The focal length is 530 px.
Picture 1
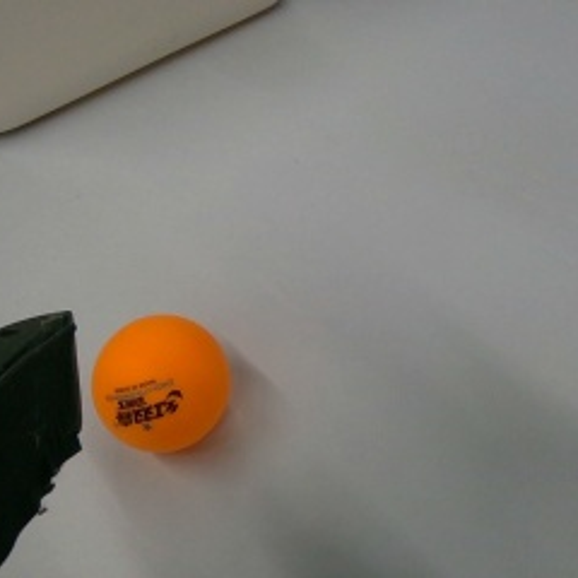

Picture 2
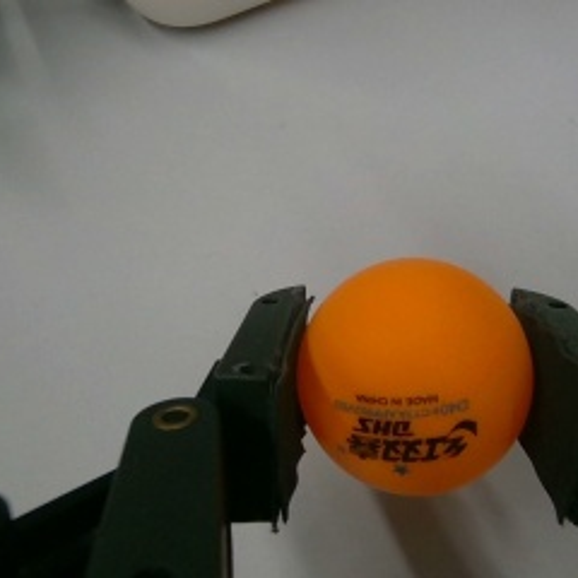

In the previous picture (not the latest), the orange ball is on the left.
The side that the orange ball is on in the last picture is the right.
